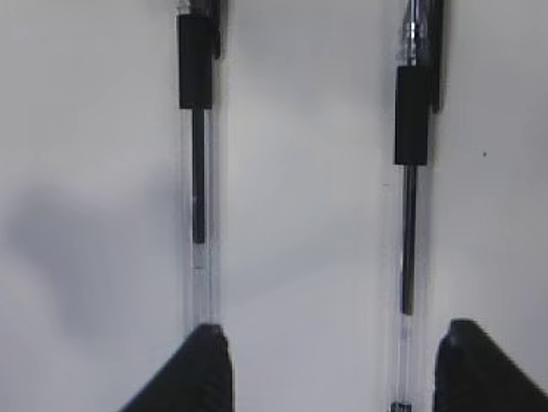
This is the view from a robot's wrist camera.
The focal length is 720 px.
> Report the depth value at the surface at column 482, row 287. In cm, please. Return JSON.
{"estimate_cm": 20.9}
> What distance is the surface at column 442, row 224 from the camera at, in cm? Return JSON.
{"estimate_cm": 21.1}
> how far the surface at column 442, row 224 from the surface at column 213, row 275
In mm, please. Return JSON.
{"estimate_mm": 75}
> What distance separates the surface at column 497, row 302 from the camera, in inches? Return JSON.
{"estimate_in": 8.2}
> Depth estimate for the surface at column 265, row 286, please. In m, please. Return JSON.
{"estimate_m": 0.229}
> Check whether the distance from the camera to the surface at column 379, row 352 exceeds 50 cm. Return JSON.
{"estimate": false}
